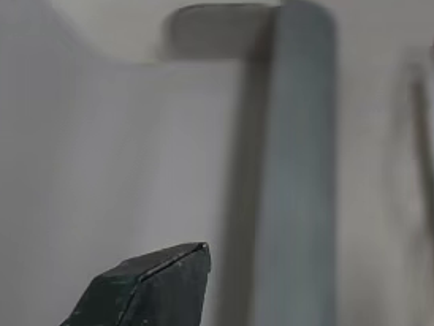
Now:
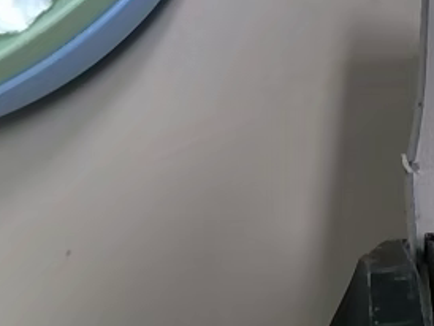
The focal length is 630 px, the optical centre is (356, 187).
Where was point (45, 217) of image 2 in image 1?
out of view
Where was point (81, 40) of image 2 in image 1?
out of view
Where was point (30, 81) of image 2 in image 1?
out of view
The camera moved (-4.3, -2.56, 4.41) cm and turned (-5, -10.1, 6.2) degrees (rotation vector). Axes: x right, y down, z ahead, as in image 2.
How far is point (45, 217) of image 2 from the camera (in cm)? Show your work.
In image 1: out of view, so can't triangulate
Depth by eye: about 18.1 cm
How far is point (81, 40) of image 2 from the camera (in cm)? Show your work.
In image 1: out of view, so can't triangulate
Depth by eye: about 18.3 cm
